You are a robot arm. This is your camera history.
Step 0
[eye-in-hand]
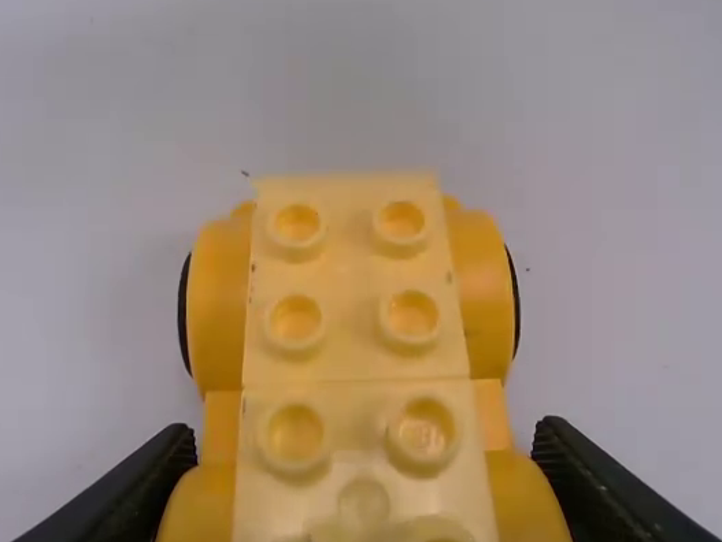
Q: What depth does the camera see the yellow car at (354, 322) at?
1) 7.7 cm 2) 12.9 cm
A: 1) 7.7 cm
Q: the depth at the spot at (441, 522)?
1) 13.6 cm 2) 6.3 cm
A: 2) 6.3 cm
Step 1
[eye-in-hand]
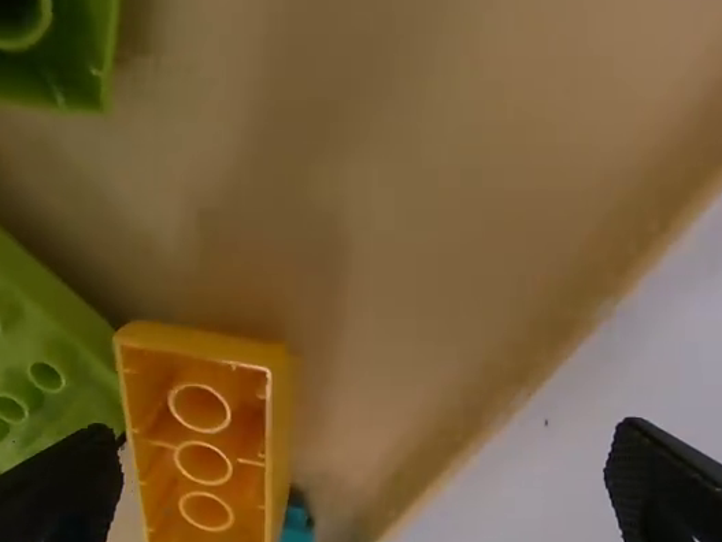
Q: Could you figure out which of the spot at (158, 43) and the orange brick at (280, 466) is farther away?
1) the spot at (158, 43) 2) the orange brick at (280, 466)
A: 2) the orange brick at (280, 466)
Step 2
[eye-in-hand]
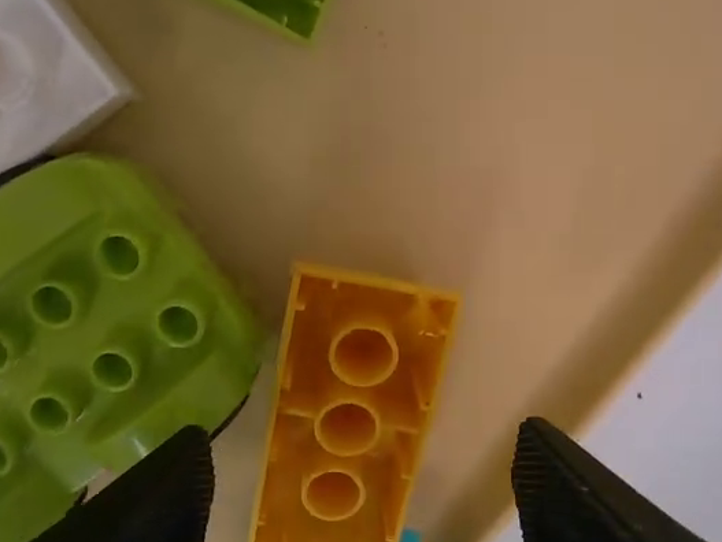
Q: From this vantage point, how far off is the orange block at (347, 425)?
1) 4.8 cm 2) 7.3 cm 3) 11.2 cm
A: 3) 11.2 cm
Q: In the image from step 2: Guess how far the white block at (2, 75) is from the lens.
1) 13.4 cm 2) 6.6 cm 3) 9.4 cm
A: 3) 9.4 cm
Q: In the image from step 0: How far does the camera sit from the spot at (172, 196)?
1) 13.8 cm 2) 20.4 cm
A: 1) 13.8 cm
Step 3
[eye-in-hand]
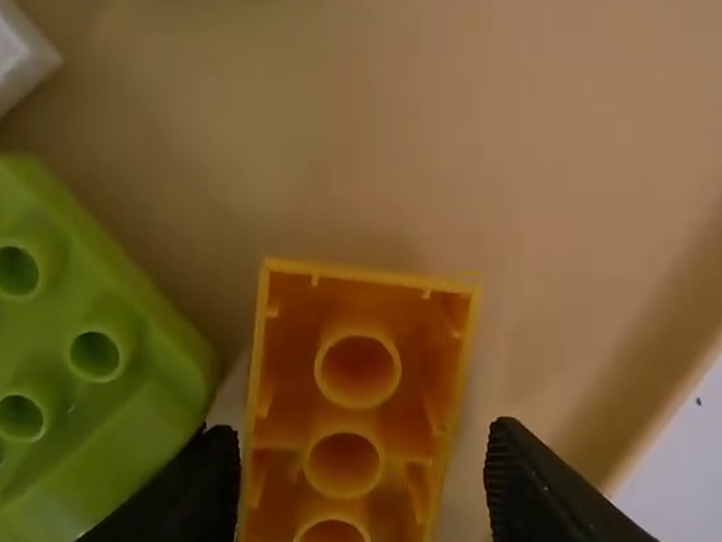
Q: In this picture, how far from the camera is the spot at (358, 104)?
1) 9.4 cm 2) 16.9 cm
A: 1) 9.4 cm
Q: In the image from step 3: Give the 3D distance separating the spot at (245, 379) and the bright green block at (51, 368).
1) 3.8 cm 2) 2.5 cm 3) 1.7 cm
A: 1) 3.8 cm
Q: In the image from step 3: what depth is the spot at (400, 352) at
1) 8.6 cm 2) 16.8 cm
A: 1) 8.6 cm
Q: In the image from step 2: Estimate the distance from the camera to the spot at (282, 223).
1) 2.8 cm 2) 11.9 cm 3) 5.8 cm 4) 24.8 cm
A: 2) 11.9 cm
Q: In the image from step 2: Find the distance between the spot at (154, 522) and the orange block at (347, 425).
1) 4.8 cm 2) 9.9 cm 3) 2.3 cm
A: 1) 4.8 cm
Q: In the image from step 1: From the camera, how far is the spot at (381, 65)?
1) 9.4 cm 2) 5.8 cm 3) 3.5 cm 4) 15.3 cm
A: 1) 9.4 cm
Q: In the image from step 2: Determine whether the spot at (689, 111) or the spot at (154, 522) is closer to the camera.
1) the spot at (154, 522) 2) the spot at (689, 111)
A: 1) the spot at (154, 522)
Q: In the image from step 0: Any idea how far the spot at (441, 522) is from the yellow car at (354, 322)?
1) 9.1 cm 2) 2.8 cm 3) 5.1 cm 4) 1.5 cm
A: 2) 2.8 cm
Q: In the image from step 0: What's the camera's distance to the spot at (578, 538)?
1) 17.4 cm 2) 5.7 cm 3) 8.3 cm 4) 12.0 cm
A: 3) 8.3 cm
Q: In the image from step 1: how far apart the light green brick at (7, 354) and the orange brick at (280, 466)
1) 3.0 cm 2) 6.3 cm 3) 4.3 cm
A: 2) 6.3 cm
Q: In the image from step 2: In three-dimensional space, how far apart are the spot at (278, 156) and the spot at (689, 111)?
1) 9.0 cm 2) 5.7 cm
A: 1) 9.0 cm
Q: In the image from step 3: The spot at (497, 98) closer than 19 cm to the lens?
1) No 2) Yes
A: 2) Yes
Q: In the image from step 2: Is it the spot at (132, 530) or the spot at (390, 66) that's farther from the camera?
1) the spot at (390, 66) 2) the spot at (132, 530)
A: 1) the spot at (390, 66)
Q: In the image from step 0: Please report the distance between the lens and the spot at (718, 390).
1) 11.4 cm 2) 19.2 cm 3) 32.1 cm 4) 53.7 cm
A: 1) 11.4 cm
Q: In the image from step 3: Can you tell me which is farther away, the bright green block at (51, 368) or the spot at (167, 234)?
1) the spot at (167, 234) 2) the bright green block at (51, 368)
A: 1) the spot at (167, 234)
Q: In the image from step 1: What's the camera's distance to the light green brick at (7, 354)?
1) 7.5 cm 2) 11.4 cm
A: 2) 11.4 cm
